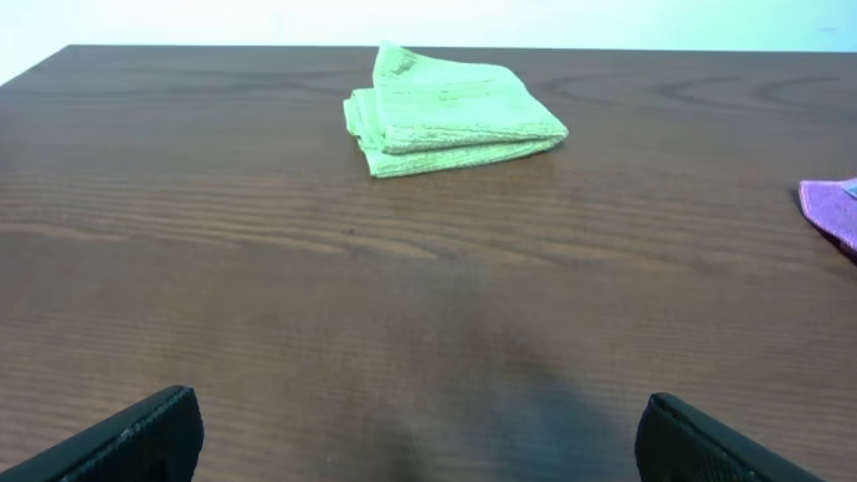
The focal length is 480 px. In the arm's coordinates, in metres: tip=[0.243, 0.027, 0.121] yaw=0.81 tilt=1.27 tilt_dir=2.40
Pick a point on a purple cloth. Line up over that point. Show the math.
Purple cloth: pixel (844, 216)
Spot straight below the gripper: below the picture
Offset right in the picture ≈ 0.287 m
Offset up in the picture ≈ 0.204 m
Picture right, in the arm's axes = (cos(yaw), sin(yaw)) = (cos(0.81), sin(0.81)) = (0.689, 0.724)
Picture up, in the arm's axes = (-sin(yaw), cos(yaw)) = (-0.724, 0.689)
Move = offset right * picture right + offset up * picture up = 0.287 * (0.689, 0.724) + 0.204 * (-0.724, 0.689) = (0.050, 0.348) m
Target = tip + move = (0.243, 0.027) + (0.050, 0.348) = (0.293, 0.375) m
Length of the move = sqrt(0.050^2 + 0.348^2) = 0.352 m
Lined up before the move (within 0.02 m)? 0.352 >= 0.02, so no
